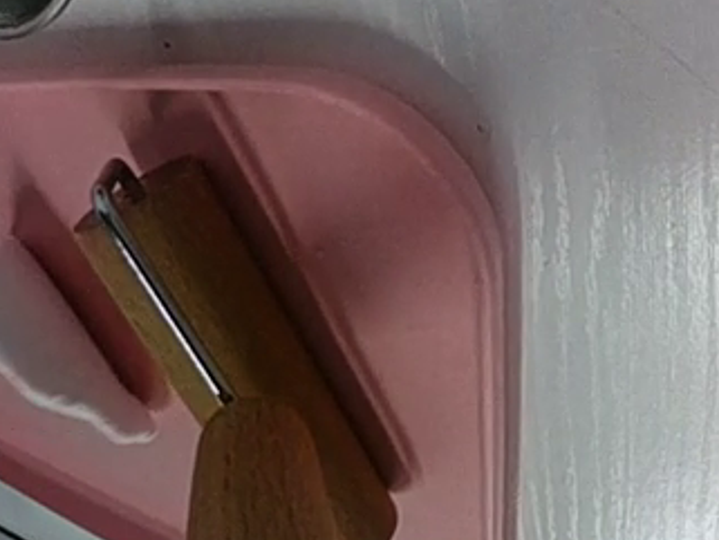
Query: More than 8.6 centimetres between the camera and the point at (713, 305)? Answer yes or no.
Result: yes
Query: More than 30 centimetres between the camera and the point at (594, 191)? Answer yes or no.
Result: no
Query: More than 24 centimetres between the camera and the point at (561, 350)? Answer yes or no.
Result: no
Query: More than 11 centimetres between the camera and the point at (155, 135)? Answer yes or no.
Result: yes
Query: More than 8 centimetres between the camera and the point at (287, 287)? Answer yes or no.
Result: yes
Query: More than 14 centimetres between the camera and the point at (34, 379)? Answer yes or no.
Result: yes
